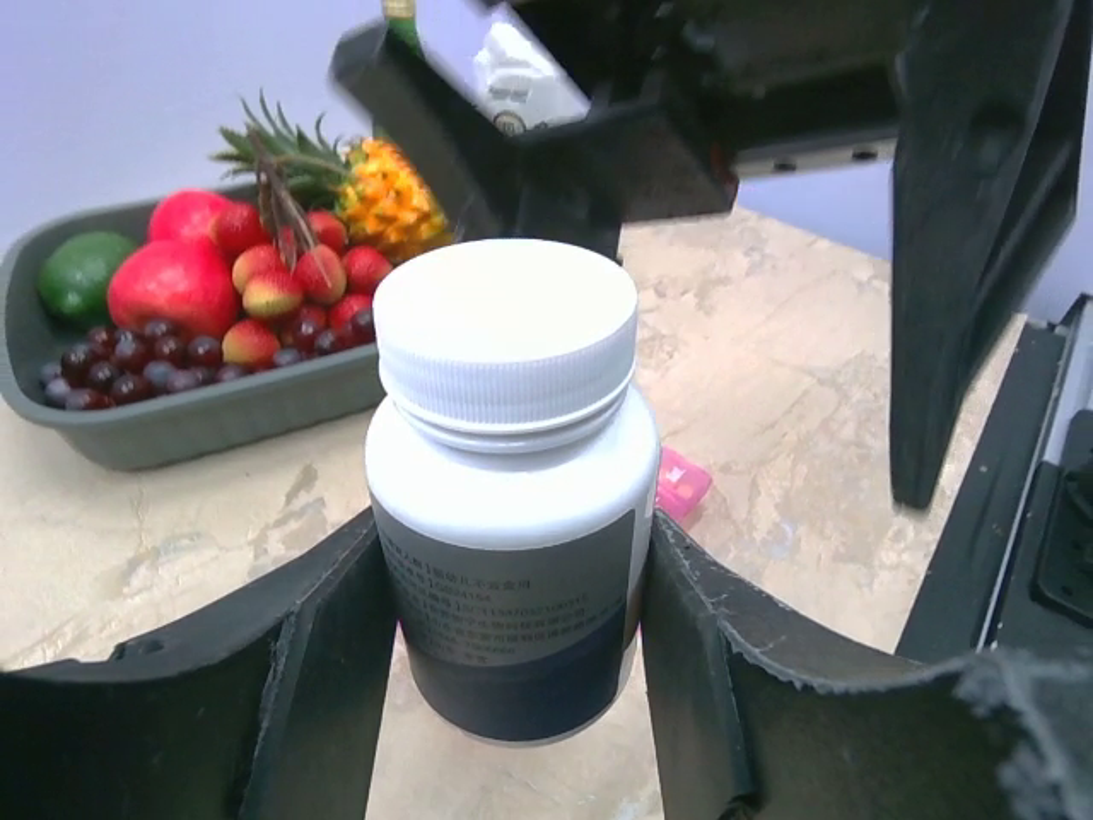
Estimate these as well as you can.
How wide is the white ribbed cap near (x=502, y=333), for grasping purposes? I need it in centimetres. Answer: 3.5
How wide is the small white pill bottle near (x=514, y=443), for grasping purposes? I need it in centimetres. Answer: 4.4
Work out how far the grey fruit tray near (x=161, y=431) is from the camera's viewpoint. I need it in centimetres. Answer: 37.7
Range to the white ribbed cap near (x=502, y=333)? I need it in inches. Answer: 3.4
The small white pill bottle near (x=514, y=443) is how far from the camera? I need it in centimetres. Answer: 9.0
